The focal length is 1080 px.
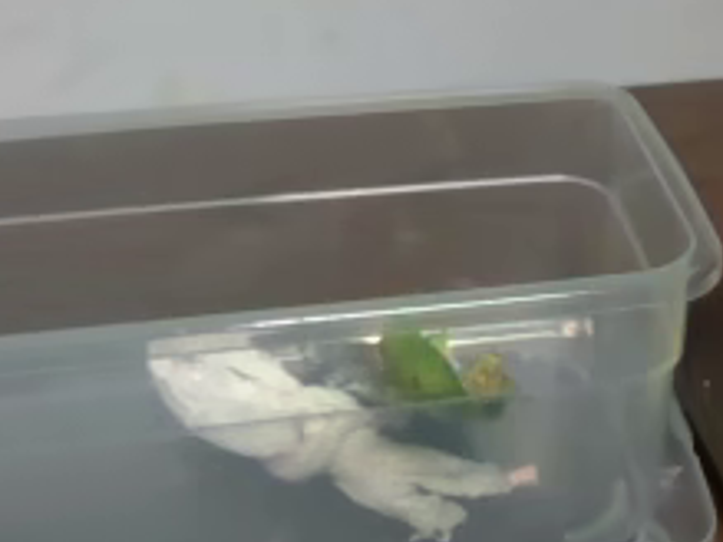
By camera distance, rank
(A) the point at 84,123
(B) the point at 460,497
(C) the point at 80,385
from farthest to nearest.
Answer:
1. (A) the point at 84,123
2. (B) the point at 460,497
3. (C) the point at 80,385

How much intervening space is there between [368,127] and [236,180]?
0.047 metres

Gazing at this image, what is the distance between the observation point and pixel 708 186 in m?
0.500

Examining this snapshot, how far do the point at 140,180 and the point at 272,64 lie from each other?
240mm

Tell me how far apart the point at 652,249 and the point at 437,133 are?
9.5 cm

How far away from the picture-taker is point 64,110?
606 millimetres

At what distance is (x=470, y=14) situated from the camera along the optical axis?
58.7 centimetres

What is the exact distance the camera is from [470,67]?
60.1 centimetres

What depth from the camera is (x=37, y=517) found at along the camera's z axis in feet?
0.939

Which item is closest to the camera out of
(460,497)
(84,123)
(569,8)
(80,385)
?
(80,385)

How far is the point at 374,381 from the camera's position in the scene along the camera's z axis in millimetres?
265

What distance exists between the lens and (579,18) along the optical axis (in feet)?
1.933

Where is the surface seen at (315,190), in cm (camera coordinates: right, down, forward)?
(-1.3, -2.7, 37.3)

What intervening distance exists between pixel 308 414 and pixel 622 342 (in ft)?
0.261

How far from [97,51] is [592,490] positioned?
1.297ft

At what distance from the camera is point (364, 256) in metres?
0.385

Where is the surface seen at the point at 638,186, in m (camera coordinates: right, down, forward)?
(0.082, -0.025, 0.312)

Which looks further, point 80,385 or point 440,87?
point 440,87

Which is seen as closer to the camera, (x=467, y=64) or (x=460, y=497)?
(x=460, y=497)

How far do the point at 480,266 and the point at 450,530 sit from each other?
0.119m

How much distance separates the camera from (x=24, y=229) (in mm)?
380

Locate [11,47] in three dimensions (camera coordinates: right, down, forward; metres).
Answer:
(-0.170, -0.111, 0.590)

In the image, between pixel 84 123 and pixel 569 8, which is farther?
pixel 569 8
